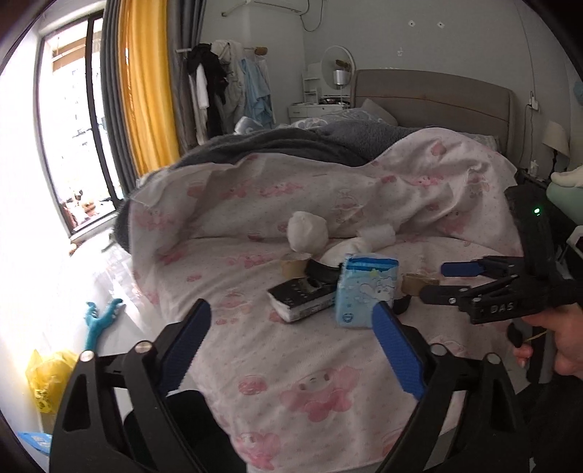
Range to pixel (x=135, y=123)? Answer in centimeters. Around 131.0 centimeters.
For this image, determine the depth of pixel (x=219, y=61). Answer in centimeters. Around 132.4 centimeters.
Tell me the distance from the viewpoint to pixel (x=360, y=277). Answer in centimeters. Around 20.7 centimeters.
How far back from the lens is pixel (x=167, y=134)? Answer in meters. Around 1.533 meters.
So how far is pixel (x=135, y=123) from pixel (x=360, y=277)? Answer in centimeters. Around 198.7 centimeters.
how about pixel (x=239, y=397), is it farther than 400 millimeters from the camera No.
